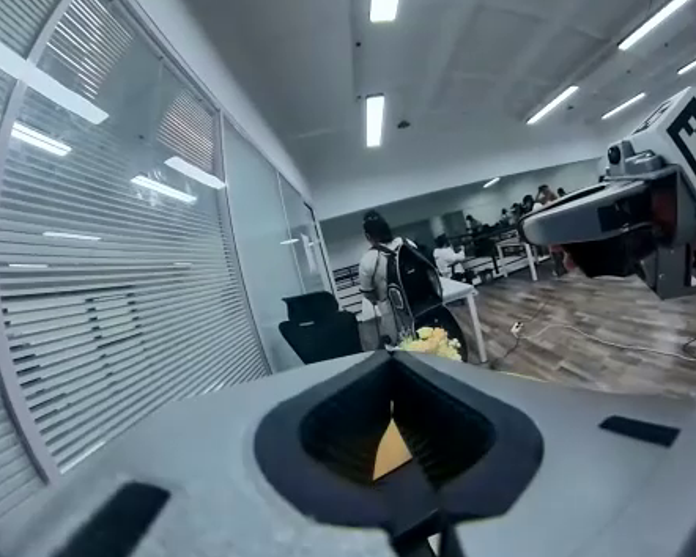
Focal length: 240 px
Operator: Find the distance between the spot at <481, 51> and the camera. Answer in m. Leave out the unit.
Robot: 2.07
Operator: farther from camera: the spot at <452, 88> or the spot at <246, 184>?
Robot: spot at <452, 88>
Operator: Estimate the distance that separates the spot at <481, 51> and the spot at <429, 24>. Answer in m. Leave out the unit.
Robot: 1.06
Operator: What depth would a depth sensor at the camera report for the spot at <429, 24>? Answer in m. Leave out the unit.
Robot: 1.70
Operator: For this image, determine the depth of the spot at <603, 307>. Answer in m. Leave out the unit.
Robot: 1.69
